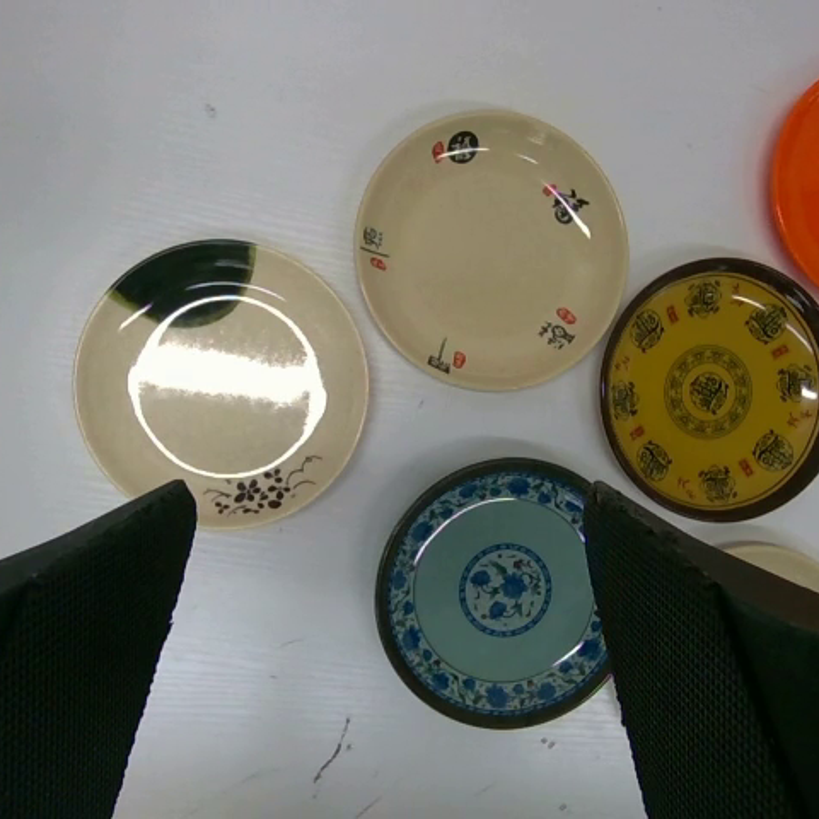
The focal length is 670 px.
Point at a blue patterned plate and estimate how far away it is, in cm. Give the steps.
Location: (488, 623)
Edges: (474, 465), (501, 727)
Size in the image = sqrt((501 - 474)**2 + (727 - 465)**2) = 263 px
Physical size ~ 14.8 cm
Depth = focal length * physical size / size in the image = 670 * 14.8 / 263 = 37.7 cm
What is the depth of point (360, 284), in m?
0.365
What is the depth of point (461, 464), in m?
0.381
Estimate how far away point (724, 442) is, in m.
0.395
